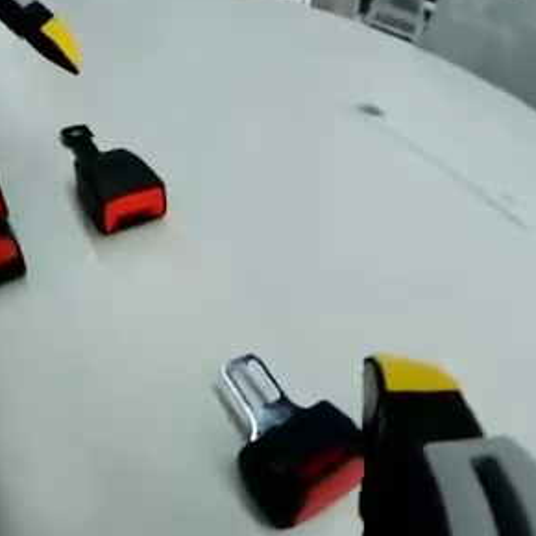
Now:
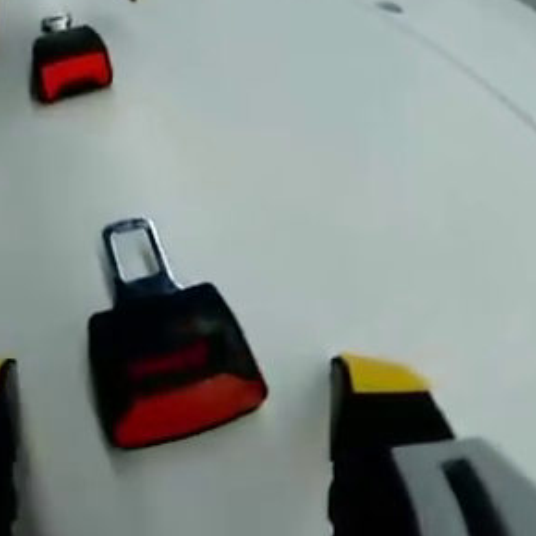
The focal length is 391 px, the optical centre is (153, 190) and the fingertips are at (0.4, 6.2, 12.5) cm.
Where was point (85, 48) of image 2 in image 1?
[144, 182]
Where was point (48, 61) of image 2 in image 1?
[112, 195]
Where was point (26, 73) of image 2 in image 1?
[70, 196]
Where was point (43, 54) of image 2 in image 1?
[99, 185]
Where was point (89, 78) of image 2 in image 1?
[146, 210]
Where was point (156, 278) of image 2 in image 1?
[278, 402]
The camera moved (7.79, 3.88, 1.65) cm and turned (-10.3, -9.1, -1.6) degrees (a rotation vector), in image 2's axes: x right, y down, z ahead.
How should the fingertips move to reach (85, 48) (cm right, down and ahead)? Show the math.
In image 1: (144, 182)
Lens distortion: small
Corrected for the turn = (144, 182) rotated by (10.3, 9.1, 1.6) degrees = (208, 111)
Shift in x = 208 - 85 = 123 px
Pixels from centre = 208 - 153 = 55 px
Depth = (focal length · move right - pixels from centre · move ahead) / shift = (391 · 7.79 - 55 · 1.65) / 123 = (3045.89 - 90.75) / 123 = 2955.14 / 123 = 24.0 cm
Right of the camera ≈ -4.4 cm
Down from the camera ≈ -9.3 cm
Offset = (right, down, depth) - fingertips = (-4.4, -9.3, 24.0) - (0.4, 6.2, 12.5) = (-4.8, -15.5, 11.5) cm
Between the fingers? no
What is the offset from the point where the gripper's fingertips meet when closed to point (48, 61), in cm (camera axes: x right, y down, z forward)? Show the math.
In image 1: (112, 195)
Lens distortion: large, but it mostly cancels out here
Corrected for the turn = (112, 195) rotated by (10.3, 9.1, 1.6) degrees = (175, 124)
Shift in x = 175 - 48 = 127 px
Pixels from centre = 175 - 153 = 22 px
Depth = (focal length · move right - pixels from centre · move ahead) / shift = (391 · 7.79 - 22 · 1.65) / 127 = (3045.89 - 36.3) / 127 = 3009.59 / 127 = 23.7 cm
Right of the camera ≈ -6.8 cm
Down from the camera ≈ -8.3 cm
Offset = (right, down, depth) - fingertips = (-6.8, -8.3, 23.7) - (0.4, 6.2, 12.5) = (-7.2, -14.5, 11.2) cm
Between the fingers? no
